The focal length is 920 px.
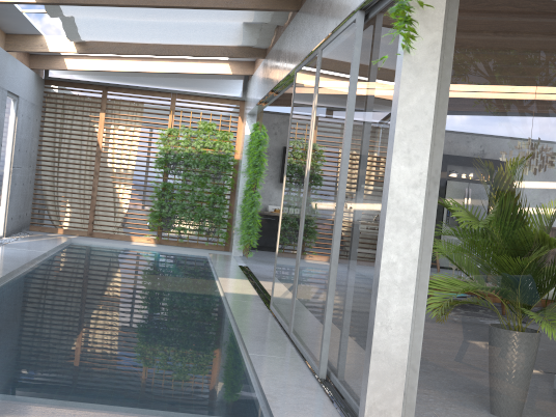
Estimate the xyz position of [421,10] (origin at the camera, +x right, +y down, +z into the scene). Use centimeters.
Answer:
(80, -111, 522)

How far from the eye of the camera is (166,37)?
13700mm

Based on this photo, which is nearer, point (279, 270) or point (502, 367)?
point (502, 367)

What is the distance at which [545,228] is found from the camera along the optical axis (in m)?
5.40

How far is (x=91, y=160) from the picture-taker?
60.3 ft

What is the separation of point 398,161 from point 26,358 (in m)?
3.16

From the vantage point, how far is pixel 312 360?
7258 millimetres

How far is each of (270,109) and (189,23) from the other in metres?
7.45

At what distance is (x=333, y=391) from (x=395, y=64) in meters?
2.28

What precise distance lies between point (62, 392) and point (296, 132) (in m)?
4.79

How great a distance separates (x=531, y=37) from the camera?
17.6 feet

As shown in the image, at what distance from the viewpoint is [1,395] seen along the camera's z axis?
547 cm

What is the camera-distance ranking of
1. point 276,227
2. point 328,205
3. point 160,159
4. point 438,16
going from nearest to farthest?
point 438,16, point 328,205, point 160,159, point 276,227

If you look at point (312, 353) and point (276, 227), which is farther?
point (276, 227)

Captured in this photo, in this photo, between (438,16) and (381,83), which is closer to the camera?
(438,16)

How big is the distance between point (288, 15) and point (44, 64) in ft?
22.6

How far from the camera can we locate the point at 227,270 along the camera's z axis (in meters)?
14.6

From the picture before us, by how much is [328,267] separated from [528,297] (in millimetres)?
1906

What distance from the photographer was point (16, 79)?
49.7 feet

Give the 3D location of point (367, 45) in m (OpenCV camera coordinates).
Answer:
(0.65, -1.20, 6.80)

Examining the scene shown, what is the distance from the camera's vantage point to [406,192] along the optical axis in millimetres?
5248

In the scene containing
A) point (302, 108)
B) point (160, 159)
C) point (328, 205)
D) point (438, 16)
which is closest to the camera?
point (438, 16)

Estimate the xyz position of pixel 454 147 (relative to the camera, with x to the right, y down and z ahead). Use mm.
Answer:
(995, -345, 5327)
